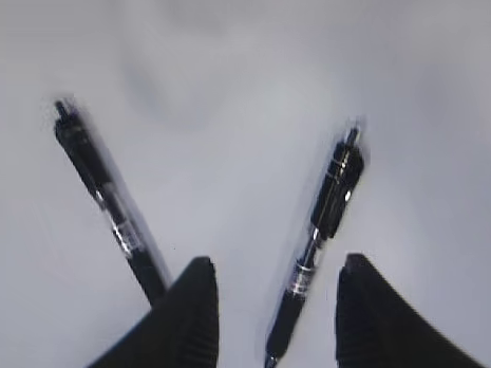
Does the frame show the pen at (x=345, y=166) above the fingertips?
Yes.
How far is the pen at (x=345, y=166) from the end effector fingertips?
Looks like 12.9 centimeters.
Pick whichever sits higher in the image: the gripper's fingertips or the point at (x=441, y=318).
The gripper's fingertips are higher in the image.
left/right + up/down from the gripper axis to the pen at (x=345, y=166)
Move 3.6 centimeters right and 3.0 centimeters down.
